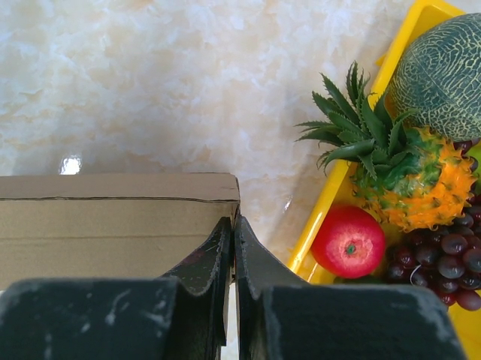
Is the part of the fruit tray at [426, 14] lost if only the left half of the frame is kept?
Yes.
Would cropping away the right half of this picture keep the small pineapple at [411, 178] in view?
No.
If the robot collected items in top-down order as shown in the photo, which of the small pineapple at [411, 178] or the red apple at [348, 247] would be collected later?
The red apple.
